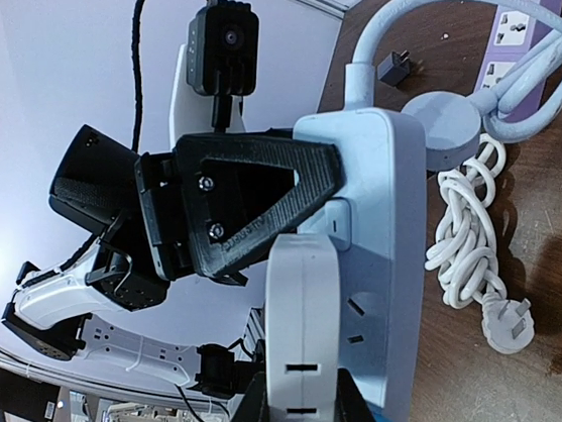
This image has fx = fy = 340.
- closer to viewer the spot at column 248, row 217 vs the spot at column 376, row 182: The spot at column 376, row 182
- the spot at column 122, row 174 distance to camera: 21.0 centimeters
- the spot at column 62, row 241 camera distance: 63.7 centimeters
